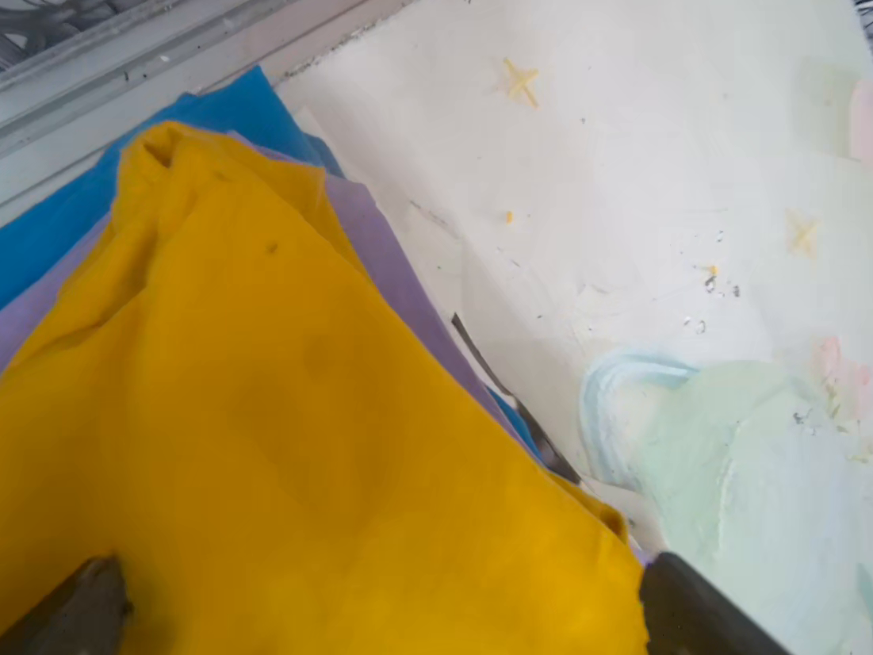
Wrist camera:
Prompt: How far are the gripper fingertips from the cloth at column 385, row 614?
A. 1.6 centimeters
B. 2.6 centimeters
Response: B.

